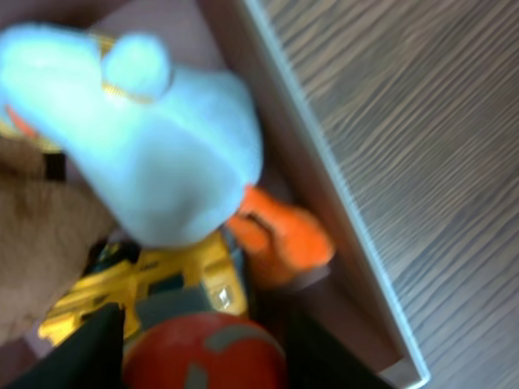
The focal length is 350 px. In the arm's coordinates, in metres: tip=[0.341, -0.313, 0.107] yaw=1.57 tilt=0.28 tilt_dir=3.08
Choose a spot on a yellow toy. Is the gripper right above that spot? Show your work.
Yellow toy: at (180, 281)
Where the gripper would land: (204, 319)
Offset right in the picture: about -0.010 m
Offset up in the picture: about -0.015 m (as if seen from straight overhead; perspective puts the point's pixel above the landing spot)
Picture right, in the arm's axes = (cos(yaw), sin(yaw)) = (cos(1.57), sin(1.57)) = (0.001, 1.000)
Picture up, in the arm's axes = (-sin(yaw), cos(yaw)) = (-1.000, 0.001)
Move = offset right * picture right + offset up * picture up = -0.010 * (0.001, 1.000) + (-0.015) * (-1.000, 0.001) = (0.015, -0.010) m
New position = tip + move = (0.341, -0.313) + (0.015, -0.010) = (0.356, -0.323) m
Distance to move = sqrt(0.015^2 + (-0.010)^2) = 0.018 m
Lined up (within 0.02 m)? 0.018 < 0.02, so yes
